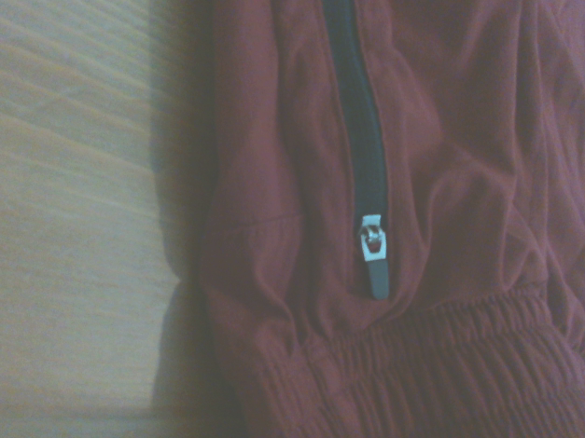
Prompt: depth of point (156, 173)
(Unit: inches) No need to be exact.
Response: 5 inches

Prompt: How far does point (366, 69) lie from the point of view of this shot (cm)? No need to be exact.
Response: 14 centimetres

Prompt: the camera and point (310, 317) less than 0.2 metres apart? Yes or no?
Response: yes

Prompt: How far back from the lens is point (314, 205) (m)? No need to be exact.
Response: 0.13 metres

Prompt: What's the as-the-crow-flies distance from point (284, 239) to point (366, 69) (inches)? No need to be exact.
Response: 2 inches

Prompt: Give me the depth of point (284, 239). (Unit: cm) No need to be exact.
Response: 13 centimetres

